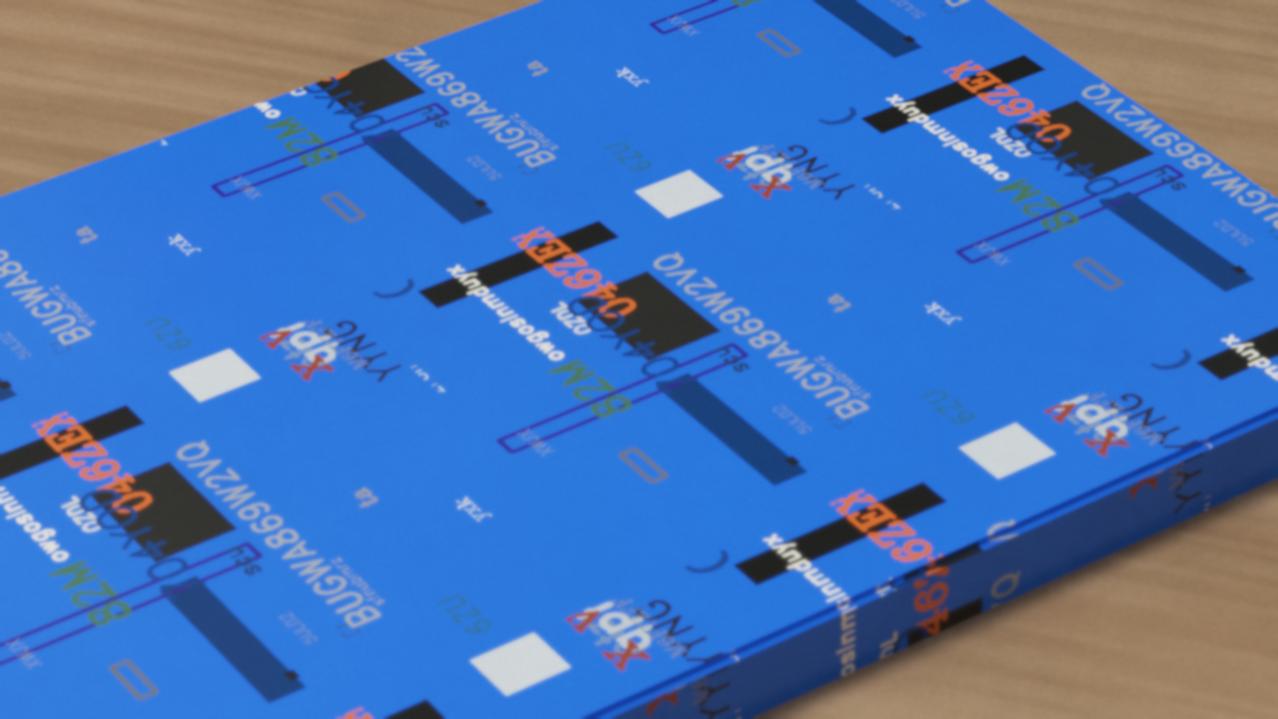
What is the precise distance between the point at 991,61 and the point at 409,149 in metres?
0.09

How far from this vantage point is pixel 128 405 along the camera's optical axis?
1.951ft

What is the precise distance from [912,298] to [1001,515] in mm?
49

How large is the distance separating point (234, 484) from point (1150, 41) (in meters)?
0.18

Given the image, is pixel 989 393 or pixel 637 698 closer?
pixel 637 698

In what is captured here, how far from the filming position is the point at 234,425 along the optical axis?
1.938ft

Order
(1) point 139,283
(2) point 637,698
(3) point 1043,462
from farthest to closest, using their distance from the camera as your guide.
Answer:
1. (1) point 139,283
2. (3) point 1043,462
3. (2) point 637,698

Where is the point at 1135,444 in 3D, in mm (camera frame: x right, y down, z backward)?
(63, 11, -583)

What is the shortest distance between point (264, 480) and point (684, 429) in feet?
0.18

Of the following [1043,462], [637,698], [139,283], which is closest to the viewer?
[637,698]

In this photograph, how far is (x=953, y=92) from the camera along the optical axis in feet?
2.14

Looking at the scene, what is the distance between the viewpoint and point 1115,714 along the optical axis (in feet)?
1.83

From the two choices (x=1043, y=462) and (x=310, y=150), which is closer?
(x=1043, y=462)

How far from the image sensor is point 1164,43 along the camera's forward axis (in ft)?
2.24

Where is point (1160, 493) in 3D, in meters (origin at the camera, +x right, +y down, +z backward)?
(0.066, 0.017, -0.582)

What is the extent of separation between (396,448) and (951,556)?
7.3 cm

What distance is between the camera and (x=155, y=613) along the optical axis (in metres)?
0.56

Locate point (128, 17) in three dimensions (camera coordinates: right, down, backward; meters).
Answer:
(-0.078, -0.052, -0.696)

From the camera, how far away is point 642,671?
1.797 ft

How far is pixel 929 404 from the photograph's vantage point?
591mm

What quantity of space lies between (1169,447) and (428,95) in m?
0.13

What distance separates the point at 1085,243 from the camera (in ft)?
2.04
